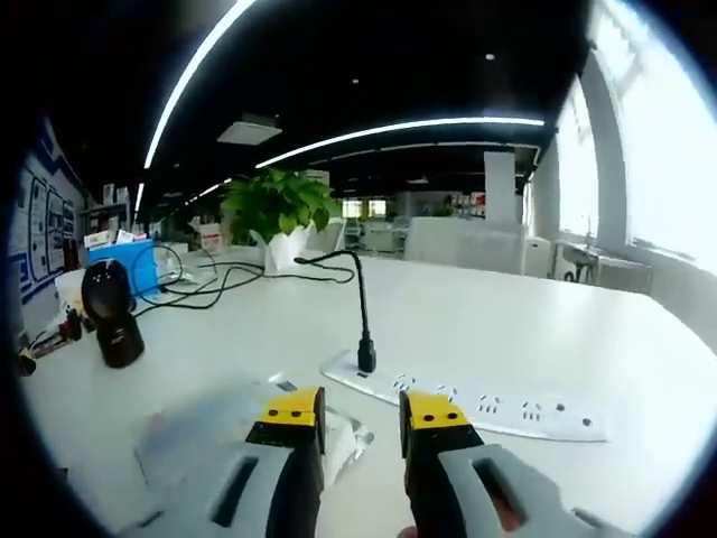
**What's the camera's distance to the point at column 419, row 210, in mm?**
About 5471 mm

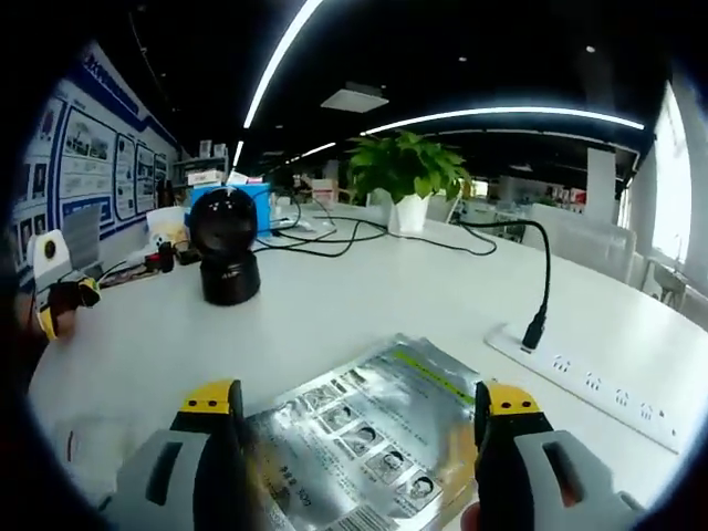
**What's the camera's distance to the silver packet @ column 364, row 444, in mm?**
About 105 mm

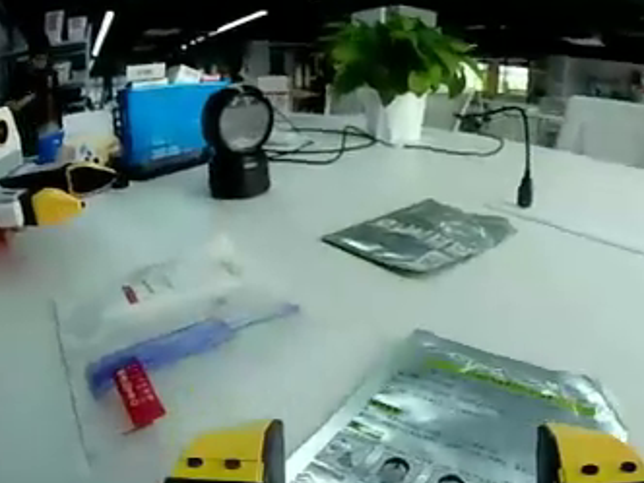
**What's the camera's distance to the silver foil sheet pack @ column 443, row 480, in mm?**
About 125 mm

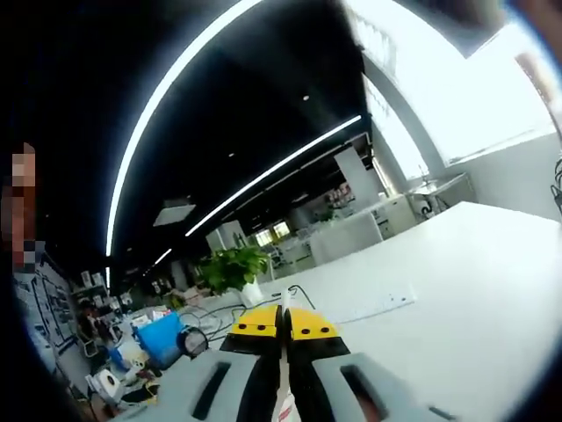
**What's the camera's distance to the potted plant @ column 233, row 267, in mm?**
About 839 mm

